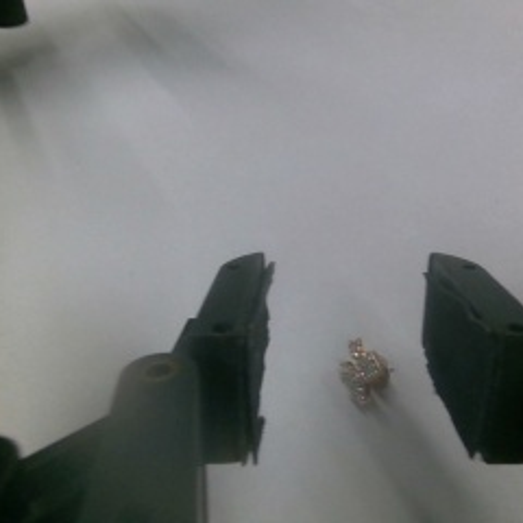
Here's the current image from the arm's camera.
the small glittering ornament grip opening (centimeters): 1.3
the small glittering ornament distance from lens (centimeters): 13.6
